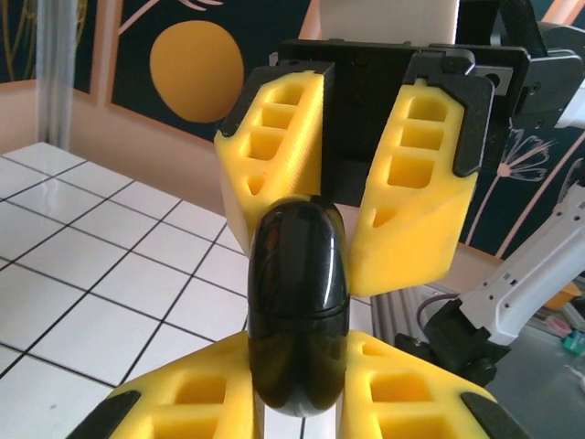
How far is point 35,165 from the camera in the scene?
62.8 centimetres

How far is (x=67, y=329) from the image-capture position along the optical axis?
1.310 ft

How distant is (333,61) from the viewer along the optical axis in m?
0.135

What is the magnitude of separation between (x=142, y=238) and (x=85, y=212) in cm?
10.0

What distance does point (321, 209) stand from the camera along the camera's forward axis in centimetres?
7.2

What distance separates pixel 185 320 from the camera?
0.469 metres

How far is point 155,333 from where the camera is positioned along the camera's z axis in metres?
0.437

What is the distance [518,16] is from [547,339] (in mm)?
806

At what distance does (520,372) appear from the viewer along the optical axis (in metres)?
0.637

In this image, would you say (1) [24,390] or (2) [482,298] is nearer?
(1) [24,390]

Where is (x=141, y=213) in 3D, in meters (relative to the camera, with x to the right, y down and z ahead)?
(-0.259, -0.014, 0.624)

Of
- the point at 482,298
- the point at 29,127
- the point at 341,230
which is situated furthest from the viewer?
the point at 29,127

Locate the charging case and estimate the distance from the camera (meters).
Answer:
(300, 303), 0.064 meters

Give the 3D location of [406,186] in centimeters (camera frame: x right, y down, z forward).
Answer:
(3.1, -1.0, 9.8)

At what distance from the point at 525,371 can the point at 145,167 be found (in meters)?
0.827

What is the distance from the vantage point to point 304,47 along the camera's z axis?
0.135 meters

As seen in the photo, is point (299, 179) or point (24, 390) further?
point (24, 390)

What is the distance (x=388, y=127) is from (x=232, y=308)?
0.454 meters
